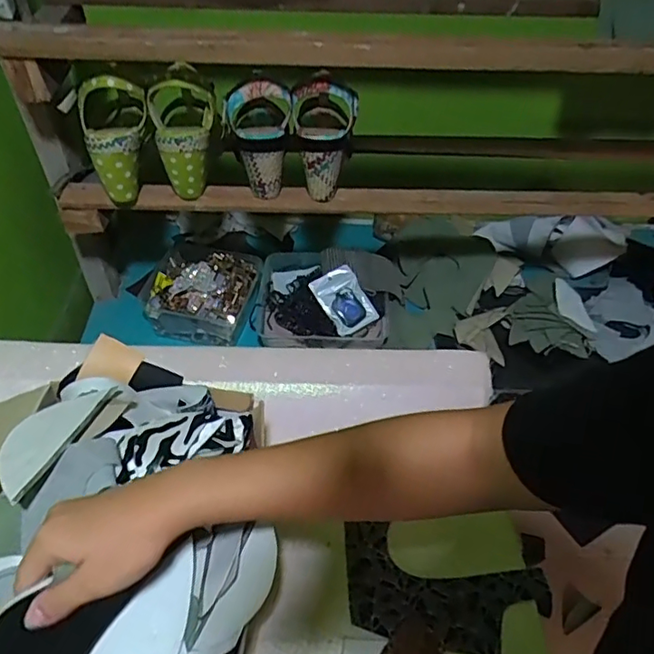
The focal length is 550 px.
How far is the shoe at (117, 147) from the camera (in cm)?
66.6
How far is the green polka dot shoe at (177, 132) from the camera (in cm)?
67.7
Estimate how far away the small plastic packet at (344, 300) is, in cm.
84.4
